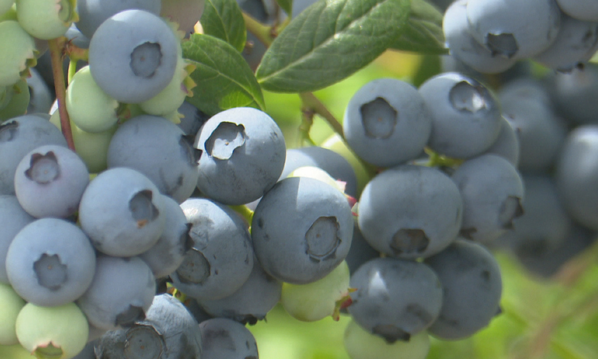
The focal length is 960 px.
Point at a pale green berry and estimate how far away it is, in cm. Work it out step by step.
Position in the image: (317, 295)
Edges: (284, 309), (348, 283)
Span in pixels = √((348 - 284)² + (309 - 283)²) = 69 px
True span ≈ 1.1 cm
Depth = focal length × true span / span in pixels = 960 × 1.1 / 69 = 15.3 cm
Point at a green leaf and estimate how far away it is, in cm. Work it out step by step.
Position in the image: (220, 76)
Edges: (189, 38), (260, 108)
Span in pixels = √((260 - 189)² + (108 - 38)²) = 100 px
True span ≈ 1.7 cm
Depth = focal length × true span / span in pixels = 960 × 1.7 / 100 = 16.3 cm
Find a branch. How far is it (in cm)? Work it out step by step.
Position in the image: (61, 87)
Edges: (54, 39), (72, 149)
Span in pixels = √((72 - 54)² + (149 - 39)²) = 111 px
True span ≈ 1.5 cm
Depth = focal length × true span / span in pixels = 960 × 1.5 / 111 = 13.0 cm
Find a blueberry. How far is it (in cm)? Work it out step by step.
Position in the image: (301, 230)
Edges: (280, 278), (322, 182)
Span in pixels = √((322 - 280)² + (278 - 182)²) = 105 px
True span ≈ 1.6 cm
Depth = focal length × true span / span in pixels = 960 × 1.6 / 105 = 14.6 cm
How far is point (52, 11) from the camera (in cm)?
12.3
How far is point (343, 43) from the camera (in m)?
0.176
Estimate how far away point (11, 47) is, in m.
0.124
